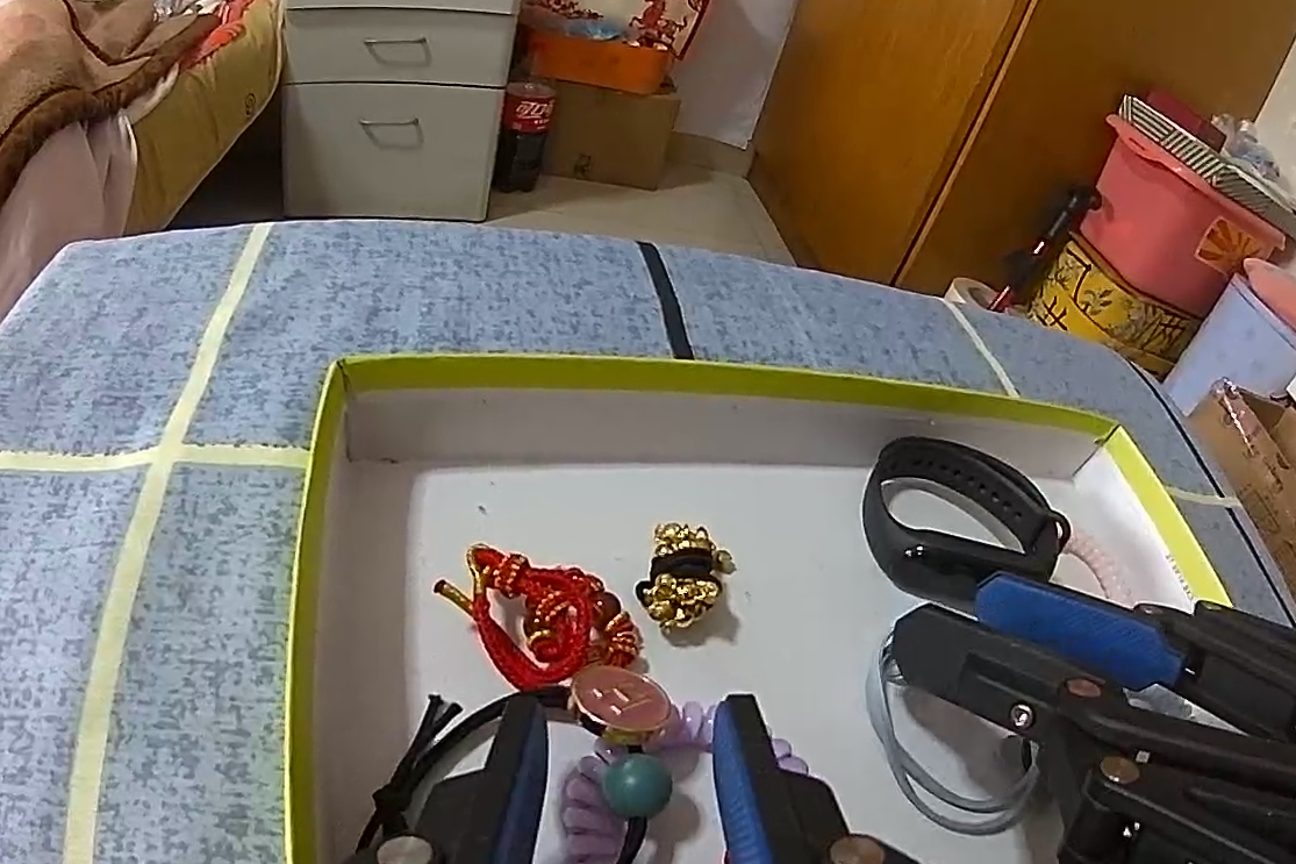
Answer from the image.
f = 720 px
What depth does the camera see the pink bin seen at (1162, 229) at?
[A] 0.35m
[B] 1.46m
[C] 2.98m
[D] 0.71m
[D]

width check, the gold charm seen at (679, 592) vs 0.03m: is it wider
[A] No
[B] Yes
[A]

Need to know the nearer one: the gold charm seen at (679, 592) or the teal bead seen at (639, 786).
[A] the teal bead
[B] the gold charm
[A]

